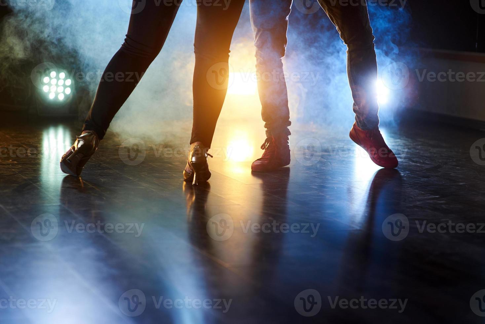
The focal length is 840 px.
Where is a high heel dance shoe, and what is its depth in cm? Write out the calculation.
Location: (79, 153)
Opposite edges: (66, 173), (94, 132)
Apparent size = sqrt((94 - 66)^2 + (173 - 132)^2) = 50 px
Actual size ≈ 18.8 cm
Distance = focal length * actual size / apparent size = 840 * 18.8 / 50 = 315.8 cm
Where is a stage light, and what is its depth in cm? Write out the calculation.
Location: (55, 86)
Opposite edges: (44, 70), (67, 101)
Apparent size = sqrt((67 - 44)^2 + (101 - 70)^2) = 39 px
Actual size ≈ 22.2 cm
Distance = focal length * actual size / apparent size = 840 * 22.2 / 39 = 478.2 cm
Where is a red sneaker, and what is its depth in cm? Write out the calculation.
Location: (374, 146)
Opposite edges: (353, 126), (396, 167)
Apparent size = sqrt((396 - 353)^2 + (167 - 126)^2) = 59 px
Actual size ≈ 25.8 cm
Distance = focal length * actual size / apparent size = 840 * 25.8 / 59 = 367.3 cm
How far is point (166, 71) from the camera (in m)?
5.64
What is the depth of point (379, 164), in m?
3.63
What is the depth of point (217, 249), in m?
2.55
